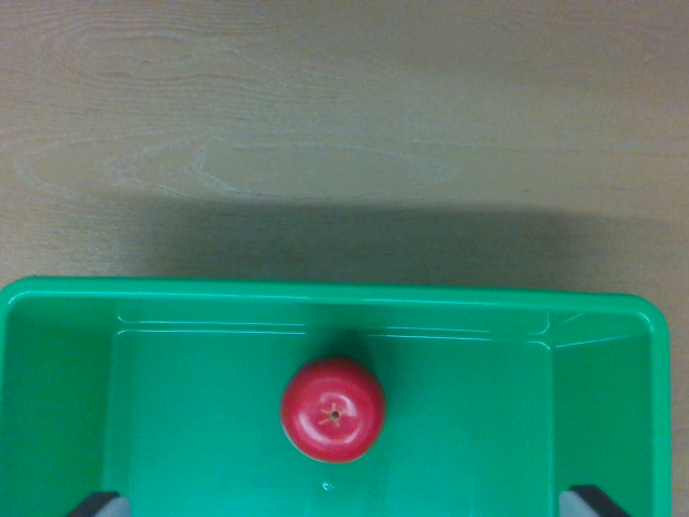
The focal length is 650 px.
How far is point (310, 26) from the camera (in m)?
0.54
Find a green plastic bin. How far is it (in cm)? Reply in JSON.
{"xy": [144, 385], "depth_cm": 51.3}
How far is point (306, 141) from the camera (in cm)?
53.3
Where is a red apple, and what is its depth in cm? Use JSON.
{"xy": [334, 399], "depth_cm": 44.6}
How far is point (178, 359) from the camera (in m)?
0.52
